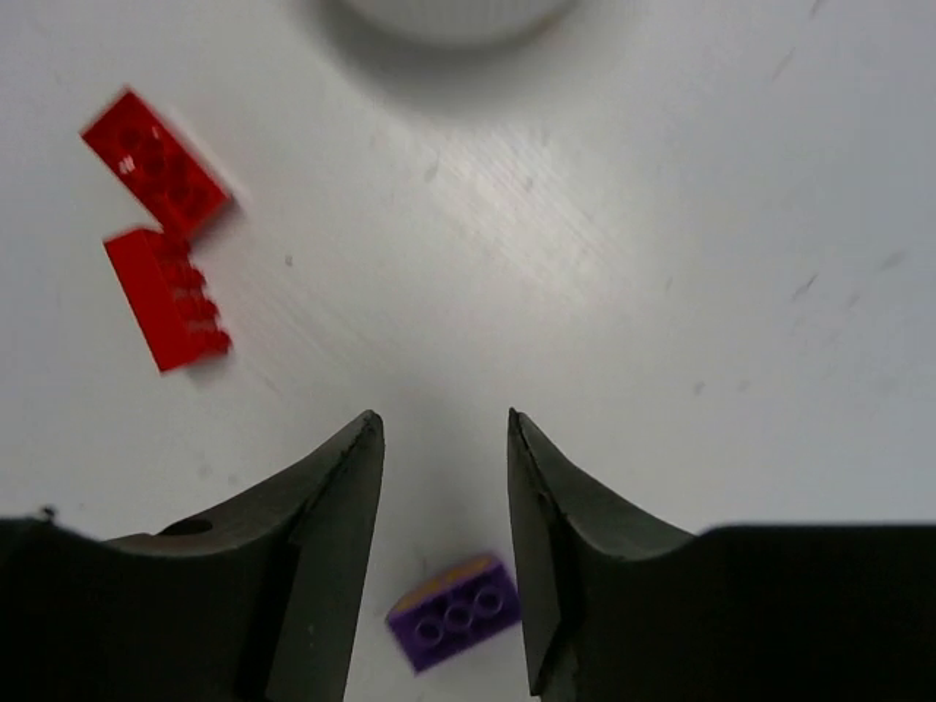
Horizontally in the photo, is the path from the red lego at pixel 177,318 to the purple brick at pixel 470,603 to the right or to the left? right
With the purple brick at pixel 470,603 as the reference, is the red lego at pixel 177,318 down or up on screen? up
